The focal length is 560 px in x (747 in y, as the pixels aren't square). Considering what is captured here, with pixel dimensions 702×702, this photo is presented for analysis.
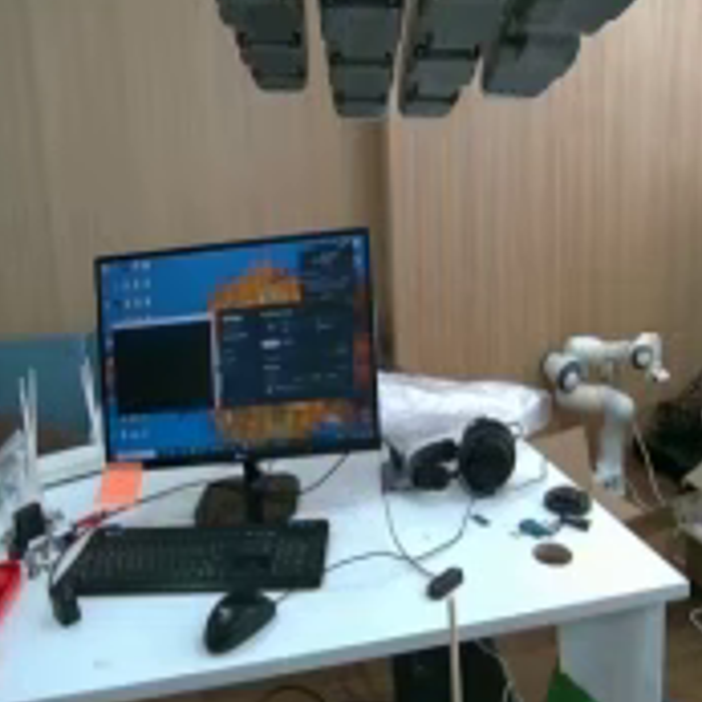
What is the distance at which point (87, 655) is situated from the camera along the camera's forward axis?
0.768 meters

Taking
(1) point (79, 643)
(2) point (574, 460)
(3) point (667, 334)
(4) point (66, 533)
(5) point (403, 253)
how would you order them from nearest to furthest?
1. (1) point (79, 643)
2. (4) point (66, 533)
3. (2) point (574, 460)
4. (5) point (403, 253)
5. (3) point (667, 334)

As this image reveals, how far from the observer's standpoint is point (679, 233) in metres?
2.923

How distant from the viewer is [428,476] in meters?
1.108

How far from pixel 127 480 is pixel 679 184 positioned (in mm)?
2906

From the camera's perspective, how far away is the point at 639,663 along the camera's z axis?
833 millimetres

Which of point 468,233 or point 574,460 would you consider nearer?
point 574,460

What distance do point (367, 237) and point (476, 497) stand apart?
1.421 feet

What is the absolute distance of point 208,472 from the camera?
50.04 inches

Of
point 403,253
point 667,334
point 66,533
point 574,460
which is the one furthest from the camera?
point 667,334

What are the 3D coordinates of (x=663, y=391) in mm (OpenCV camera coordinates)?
(1671, 162, 3039)

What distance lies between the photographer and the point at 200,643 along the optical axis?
0.777 m

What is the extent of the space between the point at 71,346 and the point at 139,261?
1.660m

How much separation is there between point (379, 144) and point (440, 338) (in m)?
0.778

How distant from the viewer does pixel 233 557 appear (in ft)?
3.066

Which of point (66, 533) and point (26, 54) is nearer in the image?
point (66, 533)

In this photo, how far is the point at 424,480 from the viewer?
1114 mm

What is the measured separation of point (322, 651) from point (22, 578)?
0.567 m

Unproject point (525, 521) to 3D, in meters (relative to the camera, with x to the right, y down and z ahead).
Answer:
(0.306, 0.225, 0.995)

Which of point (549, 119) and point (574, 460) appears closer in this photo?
point (574, 460)

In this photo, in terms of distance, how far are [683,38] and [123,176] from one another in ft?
9.173

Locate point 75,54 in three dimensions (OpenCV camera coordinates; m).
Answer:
(-1.304, -1.056, 2.529)

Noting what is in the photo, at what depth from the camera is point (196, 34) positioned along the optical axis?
2572 millimetres
